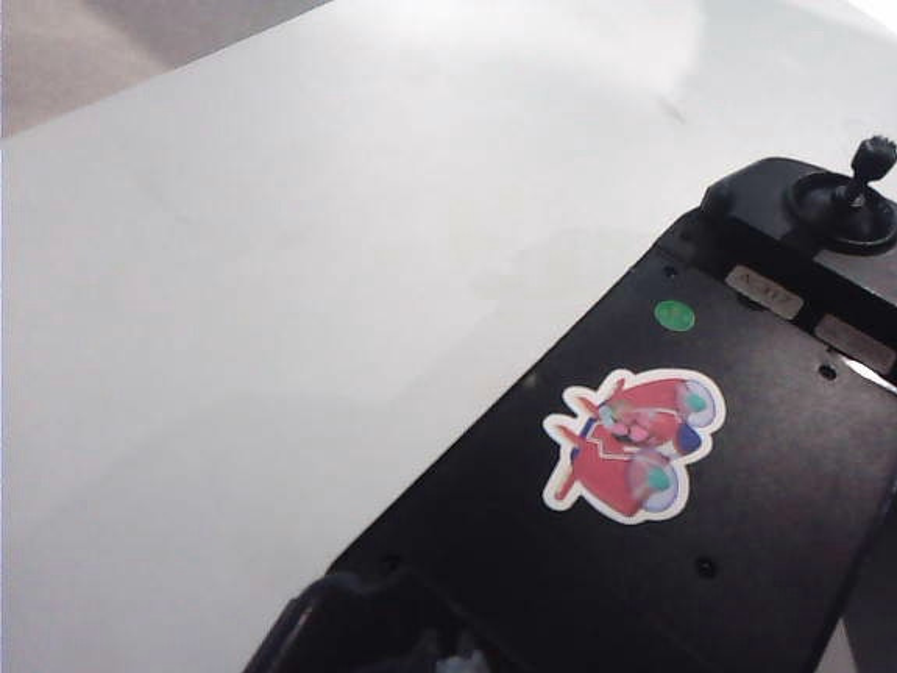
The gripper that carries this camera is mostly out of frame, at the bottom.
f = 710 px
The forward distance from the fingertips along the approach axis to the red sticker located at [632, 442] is 6 centimetres.
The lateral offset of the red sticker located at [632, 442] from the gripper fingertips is 3 centimetres to the right.
